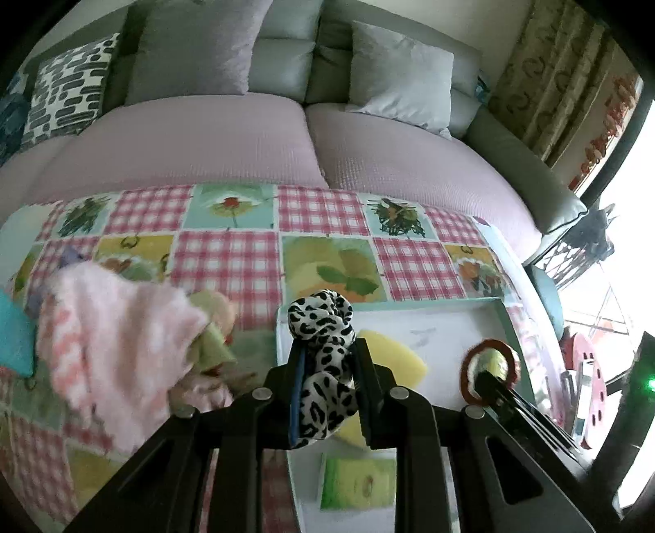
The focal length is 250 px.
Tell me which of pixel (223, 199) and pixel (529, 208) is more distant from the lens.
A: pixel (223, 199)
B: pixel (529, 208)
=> B
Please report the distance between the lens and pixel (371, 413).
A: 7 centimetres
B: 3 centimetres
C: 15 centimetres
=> A
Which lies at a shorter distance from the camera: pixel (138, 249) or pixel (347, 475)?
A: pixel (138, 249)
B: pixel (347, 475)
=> B
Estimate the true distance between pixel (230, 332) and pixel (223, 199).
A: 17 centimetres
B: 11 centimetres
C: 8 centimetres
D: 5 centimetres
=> A
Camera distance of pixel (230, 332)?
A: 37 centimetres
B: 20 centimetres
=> B
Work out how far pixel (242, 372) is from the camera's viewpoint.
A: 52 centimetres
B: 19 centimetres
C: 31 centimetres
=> B
